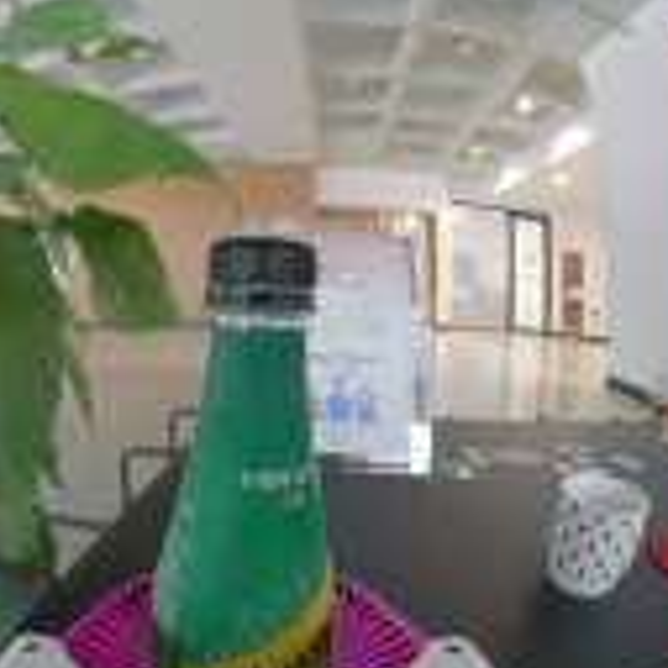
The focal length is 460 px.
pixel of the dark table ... (444, 539)
